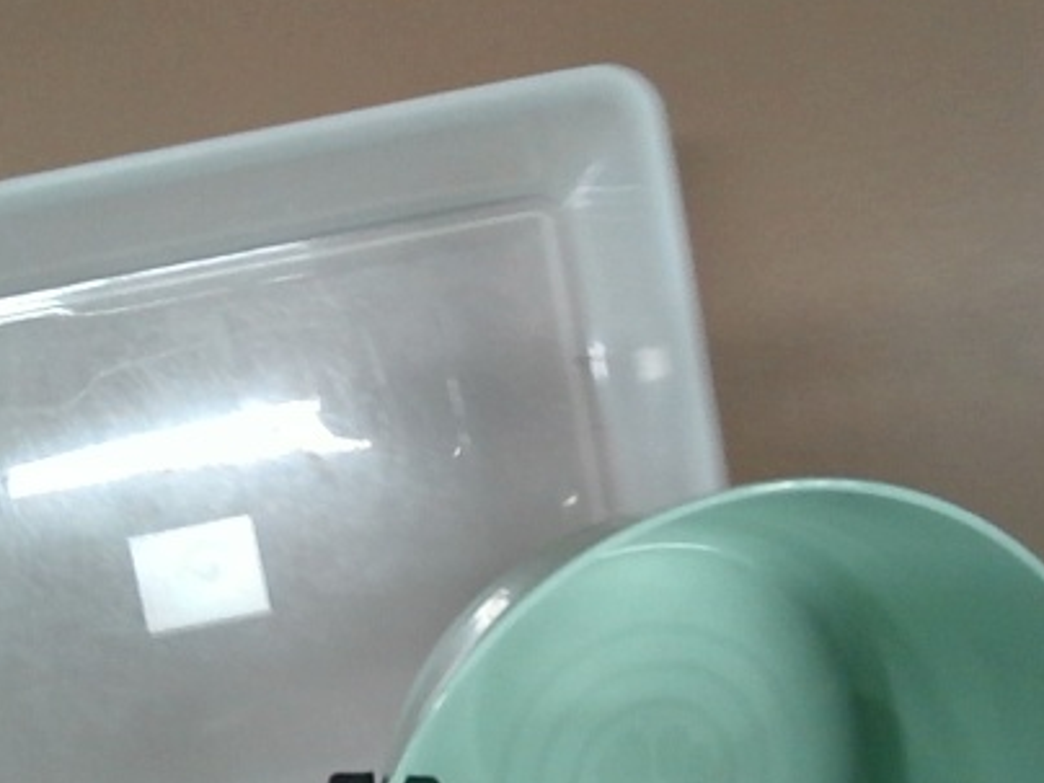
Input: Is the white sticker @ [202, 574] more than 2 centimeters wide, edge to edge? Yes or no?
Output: Yes
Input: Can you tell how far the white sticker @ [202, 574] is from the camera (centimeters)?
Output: 36.1 centimeters
